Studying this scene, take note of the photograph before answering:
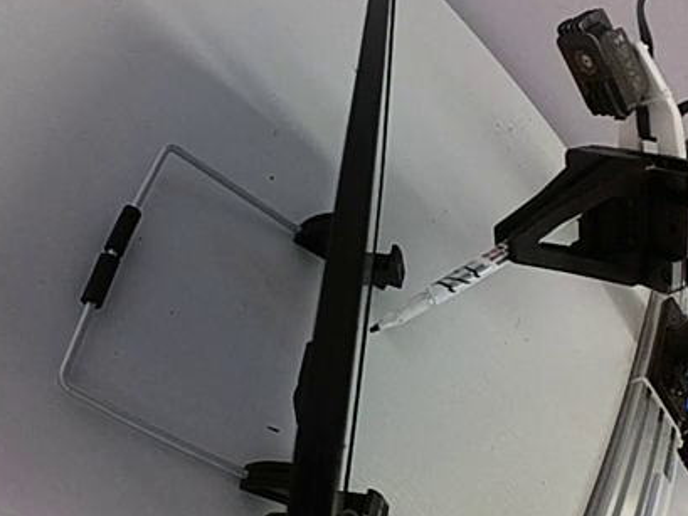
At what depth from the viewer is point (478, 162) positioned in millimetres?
550

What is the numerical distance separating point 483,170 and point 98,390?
1.398ft

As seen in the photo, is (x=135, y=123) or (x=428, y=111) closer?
(x=135, y=123)

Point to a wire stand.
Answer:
[113,259]

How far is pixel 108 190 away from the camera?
0.932ft

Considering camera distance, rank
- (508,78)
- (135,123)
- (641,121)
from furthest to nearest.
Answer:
1. (508,78)
2. (135,123)
3. (641,121)

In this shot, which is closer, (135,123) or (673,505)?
(135,123)

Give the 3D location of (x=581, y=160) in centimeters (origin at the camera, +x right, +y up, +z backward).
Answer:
(12.9, 5.2, -29.1)

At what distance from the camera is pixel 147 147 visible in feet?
1.03

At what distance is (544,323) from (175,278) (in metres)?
0.33

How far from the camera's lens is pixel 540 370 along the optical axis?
0.45 meters

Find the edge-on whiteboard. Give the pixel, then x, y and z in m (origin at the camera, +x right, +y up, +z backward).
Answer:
(355, 184), at (0.002, 0.012, -0.091)

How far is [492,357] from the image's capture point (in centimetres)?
41.4

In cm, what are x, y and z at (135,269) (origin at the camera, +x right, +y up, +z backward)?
(-10.4, -0.6, -27.2)

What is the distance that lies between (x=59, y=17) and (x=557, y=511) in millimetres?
491

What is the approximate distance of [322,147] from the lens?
1.348 ft

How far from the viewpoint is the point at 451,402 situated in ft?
1.20

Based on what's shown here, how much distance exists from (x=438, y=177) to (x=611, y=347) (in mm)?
262

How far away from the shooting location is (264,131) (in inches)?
15.03
